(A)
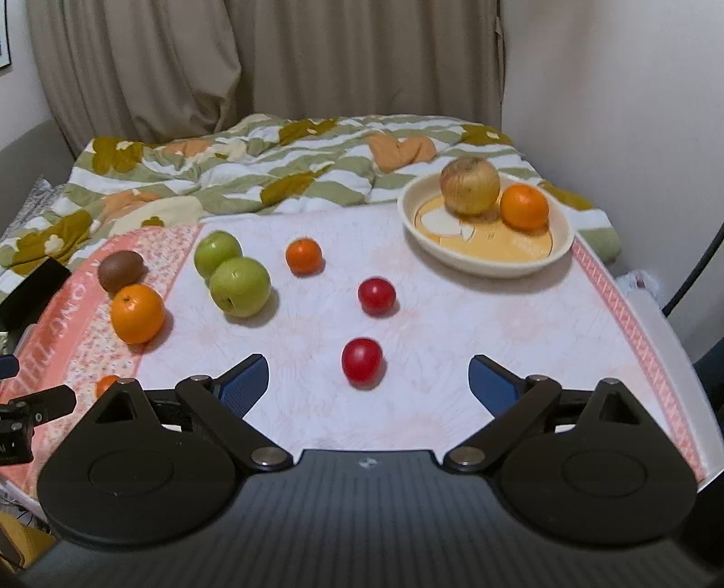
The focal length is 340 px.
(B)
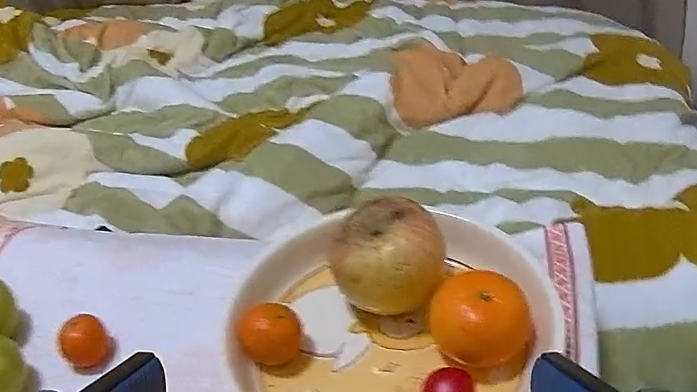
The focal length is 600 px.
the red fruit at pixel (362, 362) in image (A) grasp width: 0.029 m
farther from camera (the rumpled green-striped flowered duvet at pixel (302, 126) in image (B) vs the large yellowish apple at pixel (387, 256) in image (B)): the rumpled green-striped flowered duvet
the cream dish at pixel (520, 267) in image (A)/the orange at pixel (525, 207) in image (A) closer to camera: the cream dish
